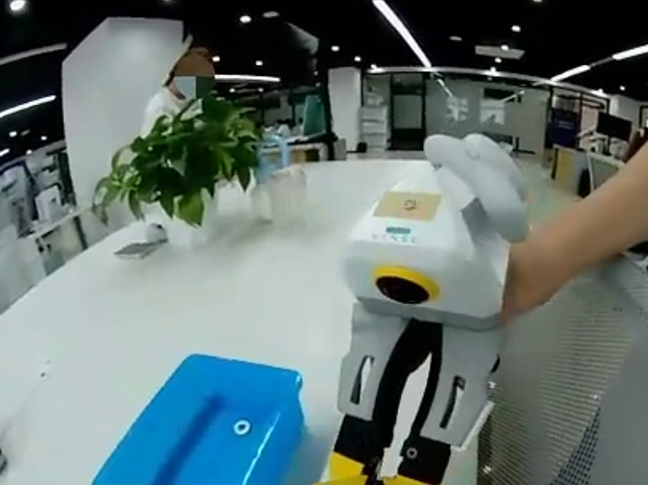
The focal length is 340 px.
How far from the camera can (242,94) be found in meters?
4.988

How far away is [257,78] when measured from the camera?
481.9cm

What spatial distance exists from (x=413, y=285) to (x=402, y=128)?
5.633m

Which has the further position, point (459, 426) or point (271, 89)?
point (271, 89)

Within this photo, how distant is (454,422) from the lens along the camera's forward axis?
0.131m

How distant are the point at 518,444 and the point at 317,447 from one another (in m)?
0.168

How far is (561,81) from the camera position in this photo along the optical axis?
4167 mm

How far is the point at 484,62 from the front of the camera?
4.507 m

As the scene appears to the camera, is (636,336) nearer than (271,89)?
Yes

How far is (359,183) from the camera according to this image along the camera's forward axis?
114.4 cm

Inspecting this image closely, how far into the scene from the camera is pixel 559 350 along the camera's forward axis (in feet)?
0.740

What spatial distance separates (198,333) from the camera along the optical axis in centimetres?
41.3

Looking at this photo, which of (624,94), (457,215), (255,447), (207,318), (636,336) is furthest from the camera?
(624,94)

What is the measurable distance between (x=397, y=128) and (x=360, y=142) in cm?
65.2

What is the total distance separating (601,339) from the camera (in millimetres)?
184

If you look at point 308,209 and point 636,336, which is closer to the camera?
point 636,336

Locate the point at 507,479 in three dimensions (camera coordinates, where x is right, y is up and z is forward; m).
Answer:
(0.138, -0.179, 0.181)

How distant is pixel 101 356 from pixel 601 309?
1.928 ft

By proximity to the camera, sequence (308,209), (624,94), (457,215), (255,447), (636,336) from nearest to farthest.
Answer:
(457,215), (636,336), (255,447), (308,209), (624,94)

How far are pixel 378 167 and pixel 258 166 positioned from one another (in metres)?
0.775

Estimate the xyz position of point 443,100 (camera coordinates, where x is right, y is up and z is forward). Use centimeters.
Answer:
(181.4, 241.0, 492.9)

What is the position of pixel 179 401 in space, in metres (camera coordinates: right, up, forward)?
(-0.135, -0.132, 0.256)

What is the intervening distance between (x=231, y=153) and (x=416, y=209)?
0.624m
